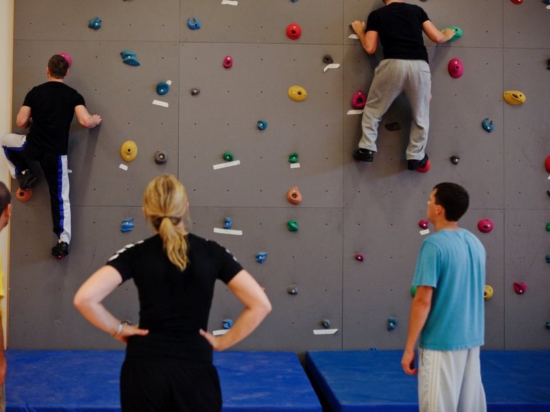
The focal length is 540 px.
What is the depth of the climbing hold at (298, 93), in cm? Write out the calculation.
Opposite edges: (287, 93), (307, 93)
Physical size ~ 16.4 cm
Size in pixels = 307 - 287 = 20 px
Distance from the camera = focal length * physical size / size in pixels = 540 * 16.4 / 20 = 442.8 cm
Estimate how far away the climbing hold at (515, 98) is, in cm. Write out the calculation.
Opposite edges: (503, 98), (525, 98)
Physical size ~ 18.9 cm
Size in pixels = 525 - 503 = 22 px
Distance from the camera = focal length * physical size / size in pixels = 540 * 18.9 / 22 = 463.9 cm
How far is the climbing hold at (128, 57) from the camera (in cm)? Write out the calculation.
Opposite edges: (120, 51), (139, 65)
Physical size ~ 18.5 cm
Size in pixels = sqrt((139 - 120)**2 + (65 - 51)**2) = 24 px
Distance from the camera = focal length * physical size / size in pixels = 540 * 18.5 / 24 = 416.2 cm
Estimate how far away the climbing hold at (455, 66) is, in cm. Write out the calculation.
Opposite edges: (455, 57), (455, 78)
Physical size ~ 17.5 cm
Size in pixels = 78 - 57 = 21 px
Distance from the camera = focal length * physical size / size in pixels = 540 * 17.5 / 21 = 450.0 cm
